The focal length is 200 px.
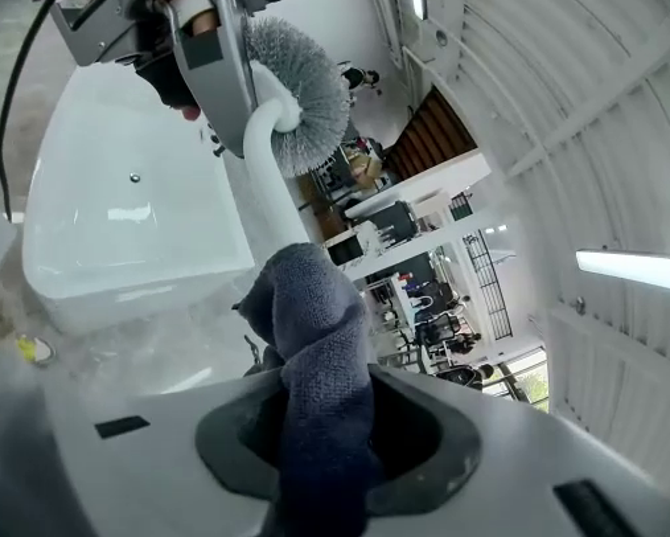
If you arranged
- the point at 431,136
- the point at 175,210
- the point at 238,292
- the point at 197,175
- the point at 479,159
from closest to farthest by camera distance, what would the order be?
the point at 175,210, the point at 197,175, the point at 238,292, the point at 479,159, the point at 431,136

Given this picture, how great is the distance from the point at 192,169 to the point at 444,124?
12.161 feet

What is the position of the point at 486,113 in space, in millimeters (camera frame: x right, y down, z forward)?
(1897, -1961, 1739)

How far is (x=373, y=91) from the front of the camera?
142.73 inches

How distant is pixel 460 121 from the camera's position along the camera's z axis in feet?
7.726

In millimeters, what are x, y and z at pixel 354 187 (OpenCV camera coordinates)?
(274, -1140, 2669)

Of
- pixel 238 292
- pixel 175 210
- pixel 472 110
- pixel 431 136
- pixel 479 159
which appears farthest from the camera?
pixel 431 136

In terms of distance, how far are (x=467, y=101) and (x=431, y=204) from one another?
1.884 metres

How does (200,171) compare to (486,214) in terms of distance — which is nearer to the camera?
(200,171)

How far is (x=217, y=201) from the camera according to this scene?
28.99 inches

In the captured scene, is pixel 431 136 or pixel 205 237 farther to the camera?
pixel 431 136

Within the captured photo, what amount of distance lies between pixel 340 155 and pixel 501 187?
2231 millimetres

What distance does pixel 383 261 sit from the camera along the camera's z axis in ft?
8.742

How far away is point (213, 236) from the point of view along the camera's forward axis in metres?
0.674

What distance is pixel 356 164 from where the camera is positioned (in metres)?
2.593

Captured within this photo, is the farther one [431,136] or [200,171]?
[431,136]

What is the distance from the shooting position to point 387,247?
2.674 m

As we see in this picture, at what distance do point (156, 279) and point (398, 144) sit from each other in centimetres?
483.8

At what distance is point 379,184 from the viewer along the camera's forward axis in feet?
11.075

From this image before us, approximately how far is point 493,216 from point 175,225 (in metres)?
3.025

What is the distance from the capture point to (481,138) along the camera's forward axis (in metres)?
1.948

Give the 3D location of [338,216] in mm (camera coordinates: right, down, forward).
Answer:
(59, -802, 3004)

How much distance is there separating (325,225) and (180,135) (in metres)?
2.398
